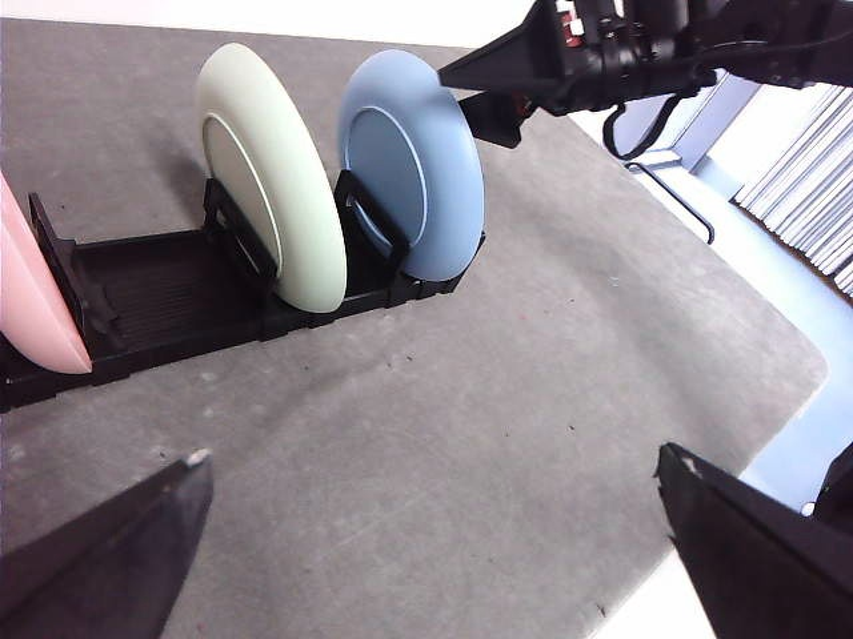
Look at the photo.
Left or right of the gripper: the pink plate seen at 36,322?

left

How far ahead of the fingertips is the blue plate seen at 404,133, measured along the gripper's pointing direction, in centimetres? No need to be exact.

~37 cm

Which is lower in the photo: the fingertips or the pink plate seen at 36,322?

the fingertips

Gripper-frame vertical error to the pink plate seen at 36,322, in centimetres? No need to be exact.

down 3 cm

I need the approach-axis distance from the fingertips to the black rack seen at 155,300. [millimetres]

~339 mm

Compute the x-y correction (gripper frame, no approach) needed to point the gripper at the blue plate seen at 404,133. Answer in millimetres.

left 25 mm, then up 43 mm

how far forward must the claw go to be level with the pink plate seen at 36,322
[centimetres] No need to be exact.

~17 cm

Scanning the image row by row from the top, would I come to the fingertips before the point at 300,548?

yes

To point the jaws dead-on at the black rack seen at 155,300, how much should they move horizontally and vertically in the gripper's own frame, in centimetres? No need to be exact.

left 22 cm, then down 8 cm

